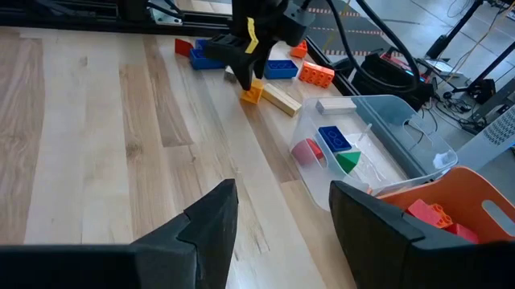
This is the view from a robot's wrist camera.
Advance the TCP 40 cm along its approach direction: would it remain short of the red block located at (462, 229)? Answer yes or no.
no
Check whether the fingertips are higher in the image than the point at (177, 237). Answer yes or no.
yes
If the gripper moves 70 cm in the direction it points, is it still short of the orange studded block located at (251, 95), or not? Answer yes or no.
no
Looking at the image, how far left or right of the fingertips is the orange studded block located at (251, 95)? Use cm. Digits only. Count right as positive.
-2.6
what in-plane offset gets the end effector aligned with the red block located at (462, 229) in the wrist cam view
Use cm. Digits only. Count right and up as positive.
(+24.0, -15.5)
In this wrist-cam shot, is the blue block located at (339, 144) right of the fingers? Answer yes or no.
yes
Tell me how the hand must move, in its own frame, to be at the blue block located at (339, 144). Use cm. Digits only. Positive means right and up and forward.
(+10.7, -8.0, +27.1)
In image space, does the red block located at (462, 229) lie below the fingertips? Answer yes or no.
yes
